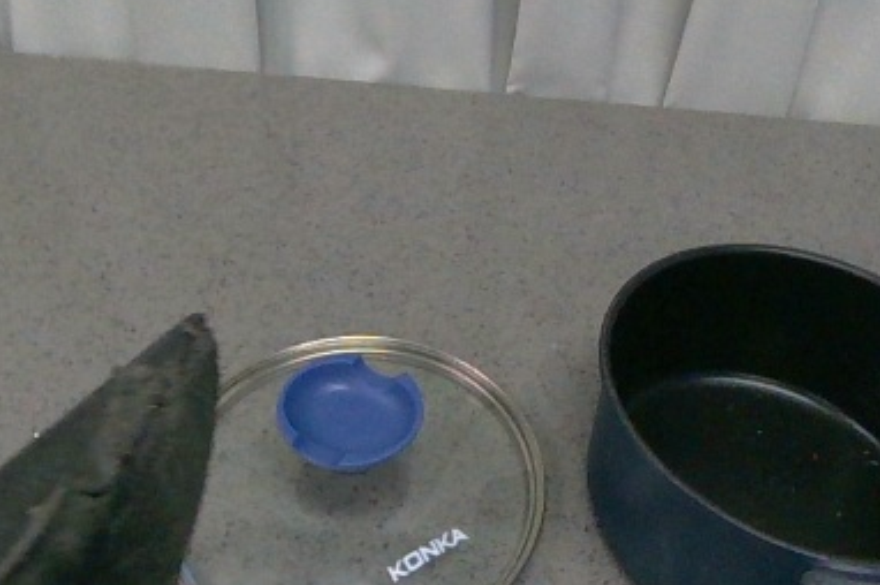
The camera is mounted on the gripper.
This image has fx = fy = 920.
Query: Report the horizontal and vertical correction that brings the gripper in line with the lid near (372, 512). (in cm)
Result: 4.8 to the left, 25.8 down
Query: Advance the TCP 26 cm along its approach direction: would it remain short of the lid near (372, 512)?
Result: No.
